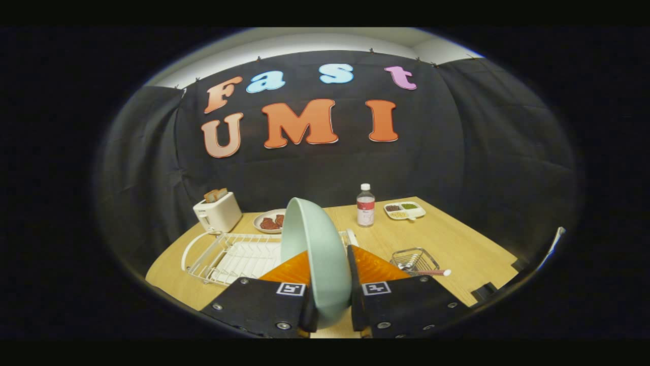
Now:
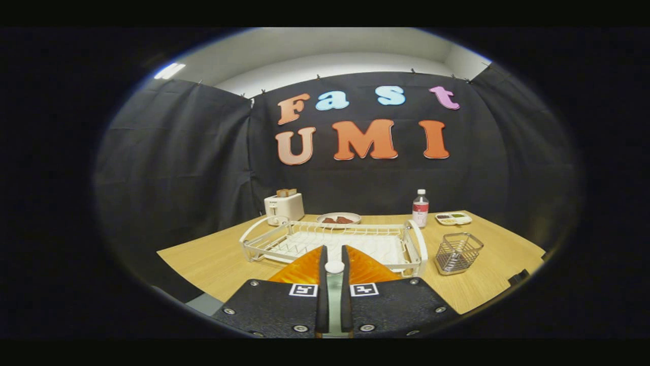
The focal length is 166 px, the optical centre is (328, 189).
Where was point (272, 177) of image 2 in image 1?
[205, 171]
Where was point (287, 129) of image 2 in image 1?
[213, 118]
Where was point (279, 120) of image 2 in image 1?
[205, 109]
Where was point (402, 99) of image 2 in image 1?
[349, 77]
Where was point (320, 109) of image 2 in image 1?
[250, 91]
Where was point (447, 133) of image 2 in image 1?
[398, 114]
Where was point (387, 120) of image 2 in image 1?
[327, 100]
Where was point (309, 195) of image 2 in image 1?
[244, 189]
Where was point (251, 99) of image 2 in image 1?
[183, 90]
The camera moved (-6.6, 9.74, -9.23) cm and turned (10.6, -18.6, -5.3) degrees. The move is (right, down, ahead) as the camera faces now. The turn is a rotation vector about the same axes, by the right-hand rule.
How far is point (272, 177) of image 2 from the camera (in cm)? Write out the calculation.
In image 1: (205, 171)
Lens distortion: too large to triangulate
Estimated depth: about 108.5 cm
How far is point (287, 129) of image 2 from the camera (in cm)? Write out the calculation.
In image 1: (213, 118)
Lens distortion: too large to triangulate
Estimated depth: about 102.4 cm
